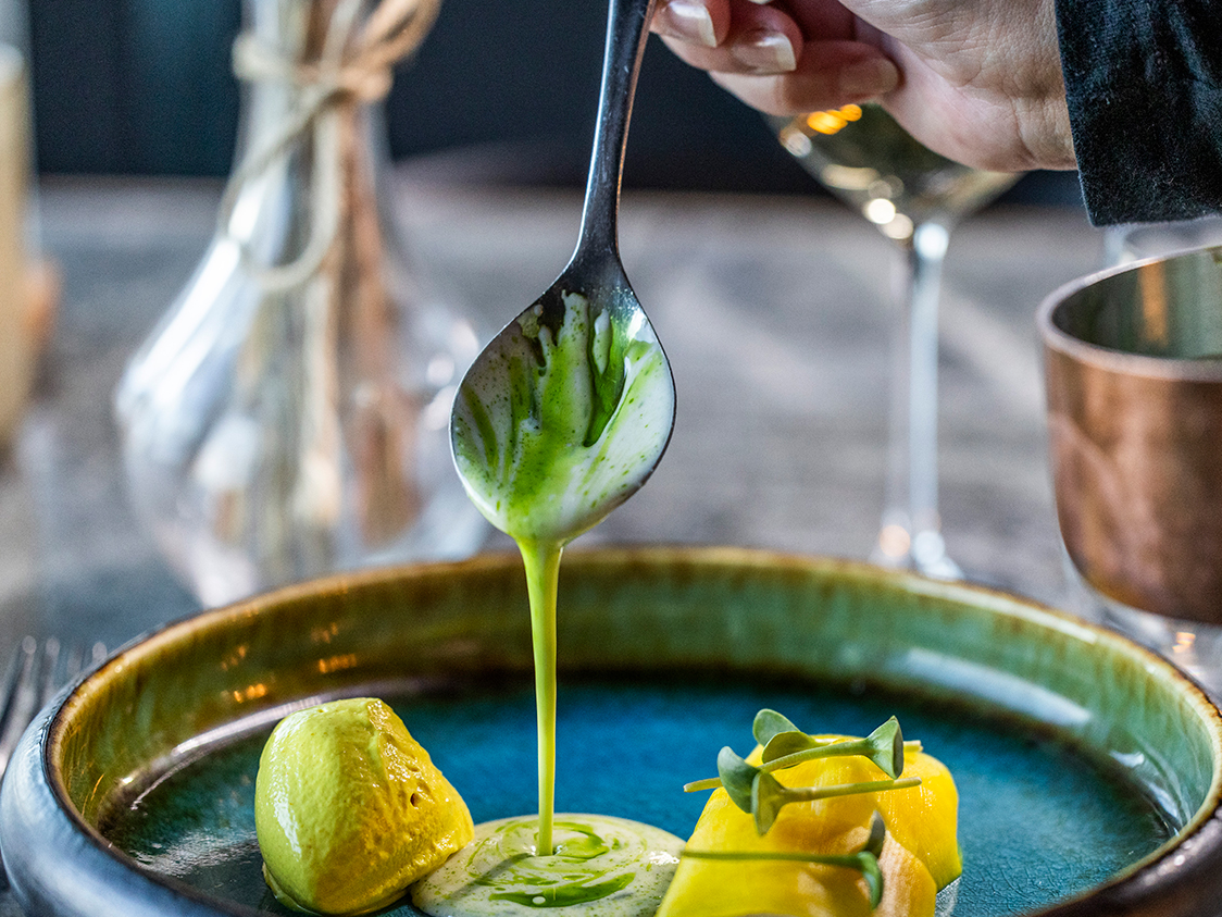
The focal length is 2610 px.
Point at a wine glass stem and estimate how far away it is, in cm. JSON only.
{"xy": [917, 420], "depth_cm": 68.9}
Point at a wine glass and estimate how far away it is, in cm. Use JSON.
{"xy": [923, 234], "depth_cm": 65.7}
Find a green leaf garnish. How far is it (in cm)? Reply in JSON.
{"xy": [802, 752], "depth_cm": 45.1}
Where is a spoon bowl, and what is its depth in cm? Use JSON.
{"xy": [563, 408], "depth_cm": 49.6}
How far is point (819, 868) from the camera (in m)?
0.422
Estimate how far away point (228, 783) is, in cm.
48.8
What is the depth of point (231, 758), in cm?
49.6
